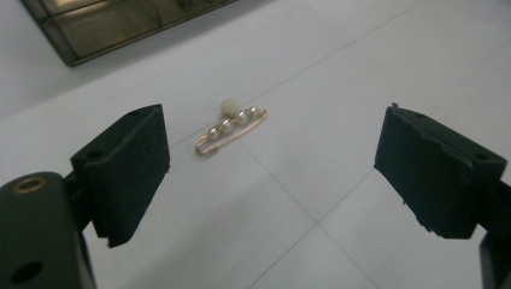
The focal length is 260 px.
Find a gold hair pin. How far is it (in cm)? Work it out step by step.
Position in the image: (240, 122)
Edge pixels: (196, 141), (250, 107)
Span in pixels = √((250 - 196)² + (141 - 107)²) = 64 px
True span ≈ 4.5 cm
Depth = focal length × true span / span in pixels = 260 × 4.5 / 64 = 18.3 cm
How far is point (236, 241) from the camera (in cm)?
14.0
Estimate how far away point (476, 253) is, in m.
0.150
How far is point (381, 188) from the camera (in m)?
0.166
